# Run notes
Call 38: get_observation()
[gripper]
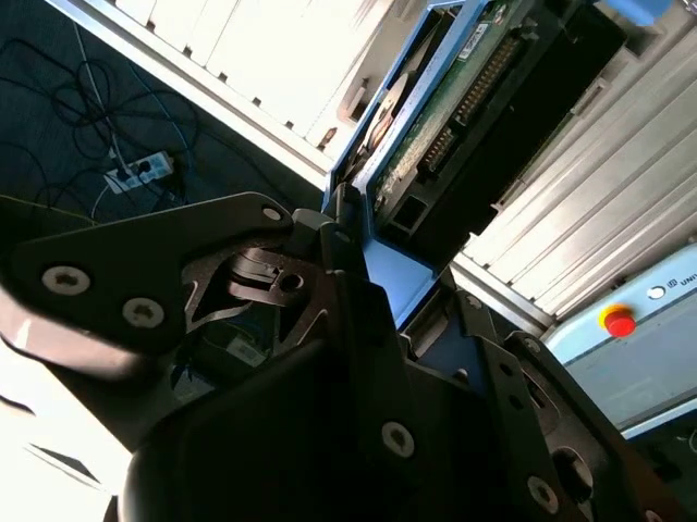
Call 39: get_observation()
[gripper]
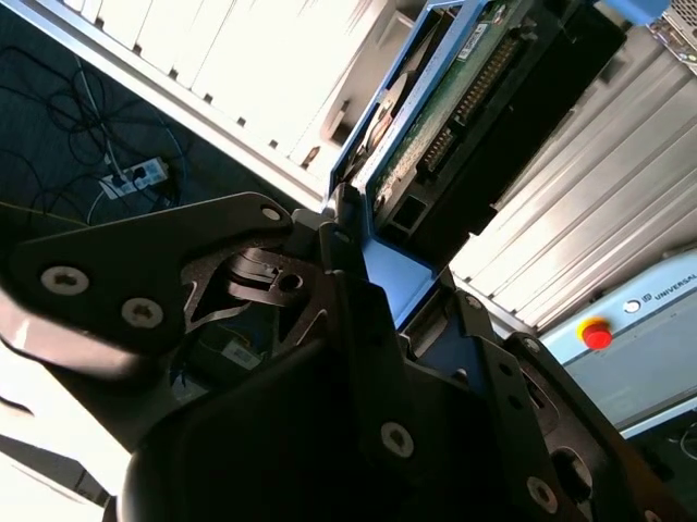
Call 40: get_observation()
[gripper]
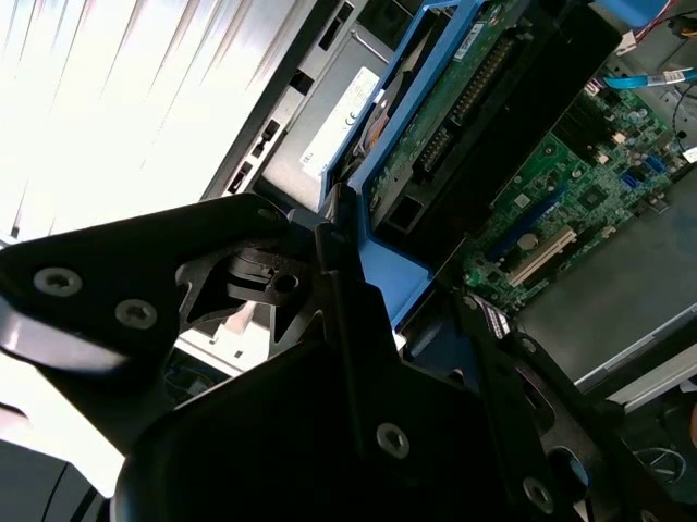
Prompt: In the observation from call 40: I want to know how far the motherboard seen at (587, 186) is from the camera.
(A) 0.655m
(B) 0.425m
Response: (B) 0.425m

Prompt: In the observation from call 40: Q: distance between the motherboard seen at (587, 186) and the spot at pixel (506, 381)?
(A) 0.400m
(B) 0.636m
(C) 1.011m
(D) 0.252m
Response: (A) 0.400m

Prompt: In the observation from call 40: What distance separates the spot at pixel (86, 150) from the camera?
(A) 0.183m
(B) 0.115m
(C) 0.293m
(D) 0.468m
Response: (D) 0.468m

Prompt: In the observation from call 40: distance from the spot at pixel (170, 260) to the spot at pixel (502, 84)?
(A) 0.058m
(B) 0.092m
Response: (B) 0.092m

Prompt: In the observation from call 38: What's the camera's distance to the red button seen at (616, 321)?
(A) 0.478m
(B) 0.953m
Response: (A) 0.478m

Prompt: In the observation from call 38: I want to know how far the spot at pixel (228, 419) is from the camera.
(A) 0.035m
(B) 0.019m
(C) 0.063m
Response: (C) 0.063m

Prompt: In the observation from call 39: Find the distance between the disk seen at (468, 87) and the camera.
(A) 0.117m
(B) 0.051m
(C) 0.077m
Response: (A) 0.117m

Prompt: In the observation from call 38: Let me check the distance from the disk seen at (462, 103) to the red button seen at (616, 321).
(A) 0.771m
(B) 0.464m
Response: (B) 0.464m

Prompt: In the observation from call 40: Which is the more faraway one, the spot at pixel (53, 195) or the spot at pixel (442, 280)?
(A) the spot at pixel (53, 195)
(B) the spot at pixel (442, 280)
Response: (A) the spot at pixel (53, 195)

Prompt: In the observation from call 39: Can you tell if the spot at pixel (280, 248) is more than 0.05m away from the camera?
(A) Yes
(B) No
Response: (A) Yes

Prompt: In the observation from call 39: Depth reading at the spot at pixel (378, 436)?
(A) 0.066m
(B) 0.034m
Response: (A) 0.066m

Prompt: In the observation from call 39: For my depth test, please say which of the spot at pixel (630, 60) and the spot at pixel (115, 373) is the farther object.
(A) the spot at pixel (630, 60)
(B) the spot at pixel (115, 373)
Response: (A) the spot at pixel (630, 60)

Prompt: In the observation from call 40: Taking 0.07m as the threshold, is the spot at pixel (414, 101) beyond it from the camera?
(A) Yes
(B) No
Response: (A) Yes

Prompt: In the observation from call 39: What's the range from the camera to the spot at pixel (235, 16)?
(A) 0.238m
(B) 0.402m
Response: (B) 0.402m

